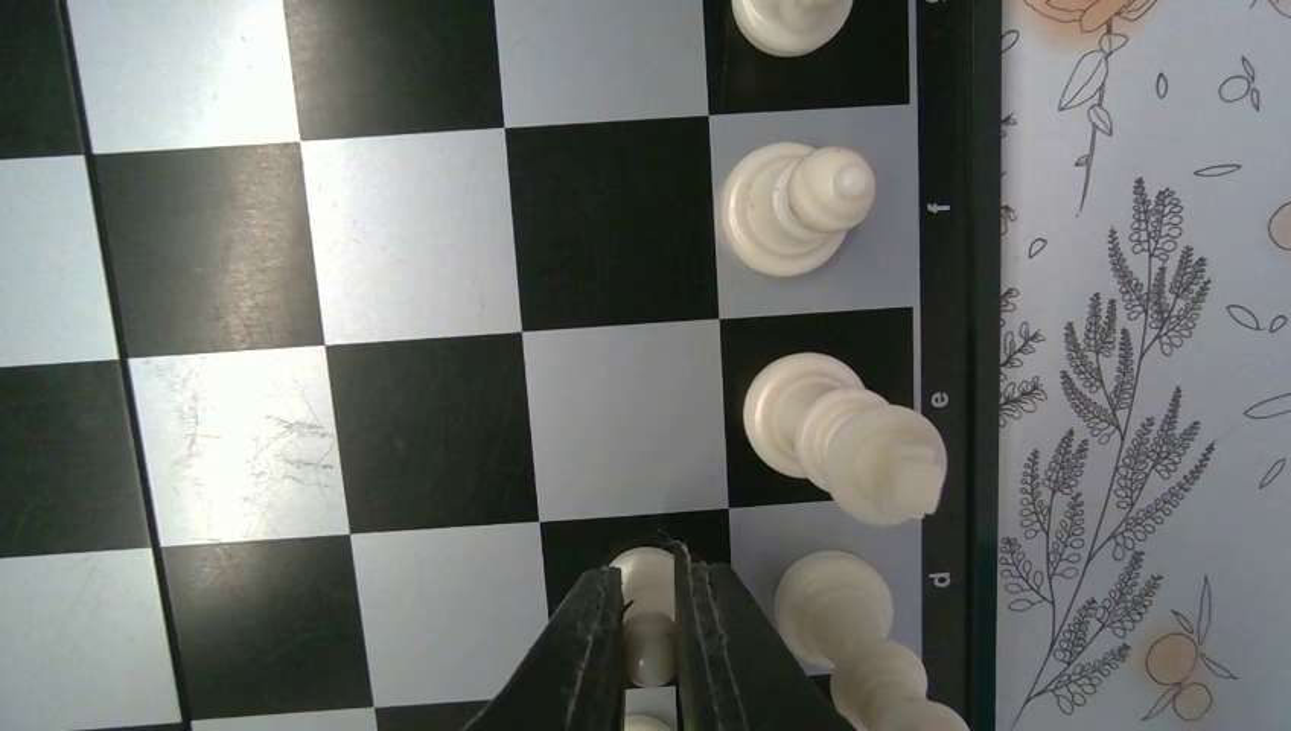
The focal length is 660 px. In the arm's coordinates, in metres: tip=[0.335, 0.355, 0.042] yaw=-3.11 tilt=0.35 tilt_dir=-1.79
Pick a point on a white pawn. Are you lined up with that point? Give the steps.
White pawn: at (646, 567)
Where the gripper would land: (658, 581)
Offset right in the picture ≈ -0.001 m
Offset up in the picture ≈ 0.000 m
Picture right, in the arm's axes = (cos(yaw), sin(yaw)) = (cos(-3.11), sin(-3.11)) = (-1.000, -0.032)
Picture up, in the arm's axes = (-sin(yaw), cos(yaw)) = (0.032, -1.000)
Move = offset right × picture right + offset up × picture up = -0.001 × (-1.000, -0.032) + 0.000 × (0.032, -1.000) = (0.001, 0.000) m
Goal = tip + move = (0.335, 0.355) + (0.001, 0.000) = (0.336, 0.355) m
Length of the move = √(0.001² + 0.000²) = 0.001 m
Lined up (within 0.02 m)? 0.001 < 0.02, so yes
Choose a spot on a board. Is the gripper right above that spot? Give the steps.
Board: at (411, 229)
Where the gripper would land: (658, 581)
Offset right in the picture ≈ -0.037 m
Offset up in the picture ≈ 0.056 m
Picture right, in the arm's axes = (cos(yaw), sin(yaw)) = (cos(-3.11), sin(-3.11)) = (-1.000, -0.032)
Picture up, in the arm's axes = (-sin(yaw), cos(yaw)) = (0.032, -1.000)
Move = offset right × picture right + offset up × picture up = -0.037 × (-1.000, -0.032) + 0.056 × (0.032, -1.000) = (0.039, -0.055) m
Goal = tip + move = (0.335, 0.355) + (0.039, -0.055) = (0.374, 0.300) m
Length of the move = √(0.039² + (-0.055)²) = 0.067 m
Lined up (within 0.02 m)? 0.067 ≥ 0.02, so no
